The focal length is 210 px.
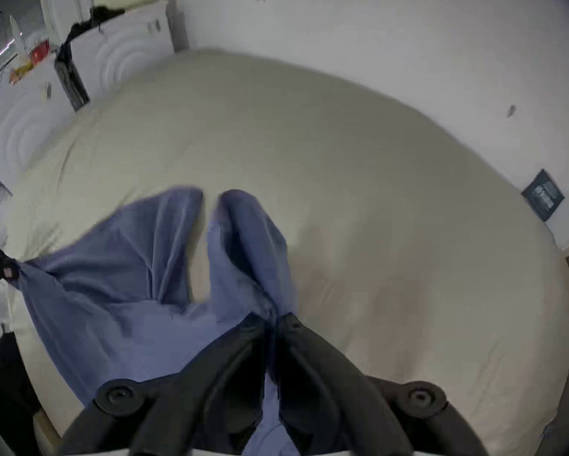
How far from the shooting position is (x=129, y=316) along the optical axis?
19.7 centimetres

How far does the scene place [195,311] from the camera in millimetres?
210

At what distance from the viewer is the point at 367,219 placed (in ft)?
0.947

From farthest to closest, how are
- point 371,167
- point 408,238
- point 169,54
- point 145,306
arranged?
point 169,54
point 371,167
point 408,238
point 145,306

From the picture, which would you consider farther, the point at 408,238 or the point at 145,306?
the point at 408,238

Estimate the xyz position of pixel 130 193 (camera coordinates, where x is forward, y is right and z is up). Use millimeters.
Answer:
(295, -265, 58)

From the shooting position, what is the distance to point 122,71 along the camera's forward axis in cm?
64.7

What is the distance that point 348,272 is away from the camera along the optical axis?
0.249m

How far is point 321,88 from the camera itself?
0.519 meters

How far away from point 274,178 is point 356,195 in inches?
5.13

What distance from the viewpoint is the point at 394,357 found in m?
0.197

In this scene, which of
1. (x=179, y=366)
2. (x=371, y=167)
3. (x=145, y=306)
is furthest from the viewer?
(x=371, y=167)

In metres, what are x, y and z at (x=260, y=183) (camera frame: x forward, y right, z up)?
(0.312, -0.036, 0.067)

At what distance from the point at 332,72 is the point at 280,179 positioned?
0.616 m

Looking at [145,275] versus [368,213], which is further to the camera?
[368,213]

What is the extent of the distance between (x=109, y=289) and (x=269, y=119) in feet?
1.387

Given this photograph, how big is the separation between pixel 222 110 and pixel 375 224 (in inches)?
16.13

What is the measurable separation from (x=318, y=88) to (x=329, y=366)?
64.5 cm

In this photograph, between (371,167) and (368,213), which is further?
(371,167)

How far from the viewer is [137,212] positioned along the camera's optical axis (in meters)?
0.254

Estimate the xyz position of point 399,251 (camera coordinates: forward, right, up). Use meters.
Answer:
(0.265, 0.161, -0.034)

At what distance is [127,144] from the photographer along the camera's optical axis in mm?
360

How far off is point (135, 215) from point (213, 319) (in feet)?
0.607
